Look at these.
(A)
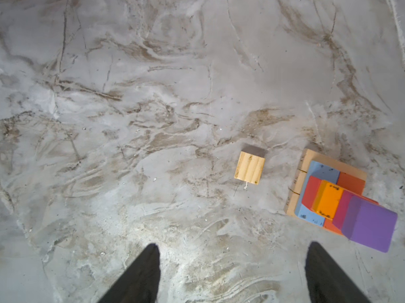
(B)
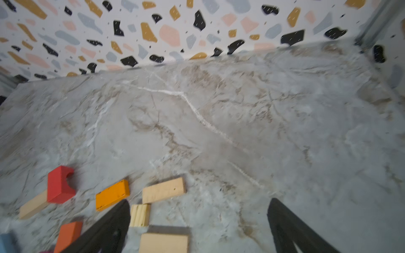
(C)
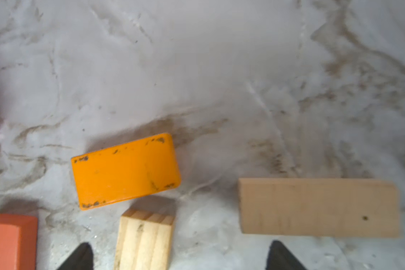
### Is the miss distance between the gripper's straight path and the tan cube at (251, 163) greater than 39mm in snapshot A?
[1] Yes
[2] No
[1] Yes

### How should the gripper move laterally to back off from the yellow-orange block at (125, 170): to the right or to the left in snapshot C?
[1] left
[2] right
[2] right

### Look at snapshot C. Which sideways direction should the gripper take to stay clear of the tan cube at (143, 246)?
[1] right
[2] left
[1] right

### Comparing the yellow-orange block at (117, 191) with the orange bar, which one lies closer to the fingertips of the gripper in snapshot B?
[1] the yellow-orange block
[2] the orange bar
[1] the yellow-orange block

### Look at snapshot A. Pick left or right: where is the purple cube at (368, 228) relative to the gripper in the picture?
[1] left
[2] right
[2] right

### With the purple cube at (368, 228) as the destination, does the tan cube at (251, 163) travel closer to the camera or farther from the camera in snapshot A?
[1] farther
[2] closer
[2] closer

